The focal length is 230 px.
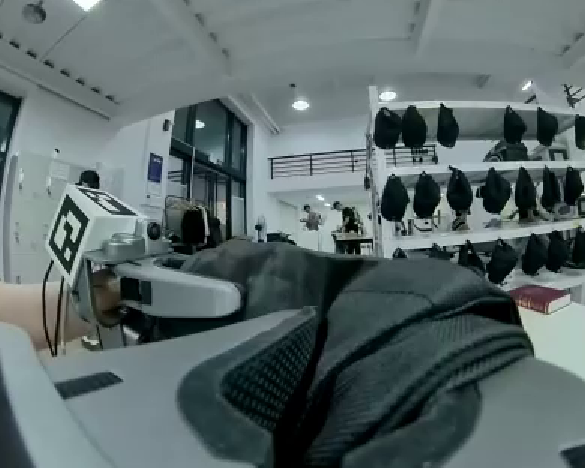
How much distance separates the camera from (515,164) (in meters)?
0.921

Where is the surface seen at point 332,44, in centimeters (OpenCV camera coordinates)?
(31.2, -183.2, 171.6)

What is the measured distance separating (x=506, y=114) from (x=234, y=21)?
225.7cm

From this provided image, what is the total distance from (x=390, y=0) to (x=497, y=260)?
2087 mm

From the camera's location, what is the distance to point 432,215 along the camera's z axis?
1.122m

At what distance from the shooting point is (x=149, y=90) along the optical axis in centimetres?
234.6

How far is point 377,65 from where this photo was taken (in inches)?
65.95

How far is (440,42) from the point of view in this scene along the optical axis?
4.727 ft

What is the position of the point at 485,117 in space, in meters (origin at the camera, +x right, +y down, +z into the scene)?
(1.326, -0.792, 1.083)

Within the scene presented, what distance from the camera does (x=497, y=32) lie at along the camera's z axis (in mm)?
1078

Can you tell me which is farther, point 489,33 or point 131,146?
point 131,146

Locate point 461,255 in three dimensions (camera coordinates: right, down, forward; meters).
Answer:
(0.924, 0.150, 1.047)

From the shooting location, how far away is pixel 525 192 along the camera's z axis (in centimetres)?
87.8

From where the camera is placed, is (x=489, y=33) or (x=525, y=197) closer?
(x=525, y=197)

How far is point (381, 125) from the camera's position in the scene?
1110 millimetres

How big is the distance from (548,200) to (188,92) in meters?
3.423

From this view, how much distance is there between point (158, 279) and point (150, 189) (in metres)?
3.911

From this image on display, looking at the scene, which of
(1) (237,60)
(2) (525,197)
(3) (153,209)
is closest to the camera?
(2) (525,197)

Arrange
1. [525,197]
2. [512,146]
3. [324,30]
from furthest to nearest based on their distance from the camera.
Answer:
[324,30], [512,146], [525,197]

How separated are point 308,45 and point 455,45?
154.3 centimetres

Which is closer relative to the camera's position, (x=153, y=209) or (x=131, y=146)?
(x=131, y=146)

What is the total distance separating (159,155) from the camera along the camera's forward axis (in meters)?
3.465

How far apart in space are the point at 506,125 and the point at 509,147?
0.320 meters
